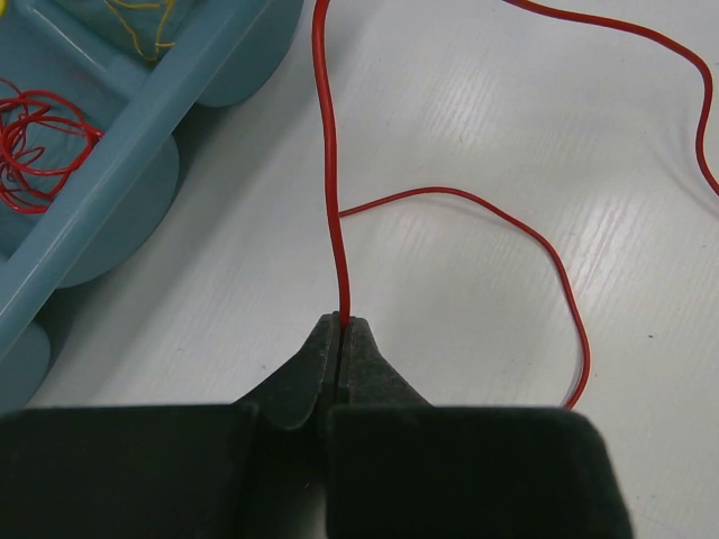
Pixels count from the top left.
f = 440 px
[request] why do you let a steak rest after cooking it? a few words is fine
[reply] so it keeps its juices
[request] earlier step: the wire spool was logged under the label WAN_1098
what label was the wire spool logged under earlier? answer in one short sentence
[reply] the wire spool was logged under WAN_1098.
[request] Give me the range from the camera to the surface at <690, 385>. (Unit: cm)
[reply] roughly 22.5 cm
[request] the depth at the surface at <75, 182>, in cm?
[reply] roughly 17.5 cm
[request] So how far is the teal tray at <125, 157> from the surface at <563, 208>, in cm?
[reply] roughly 21.9 cm
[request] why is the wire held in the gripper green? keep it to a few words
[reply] it's actually red
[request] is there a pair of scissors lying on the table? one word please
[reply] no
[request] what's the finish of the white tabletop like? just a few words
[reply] slightly glossy with faint streaks
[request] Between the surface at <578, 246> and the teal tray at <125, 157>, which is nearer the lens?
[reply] the teal tray at <125, 157>
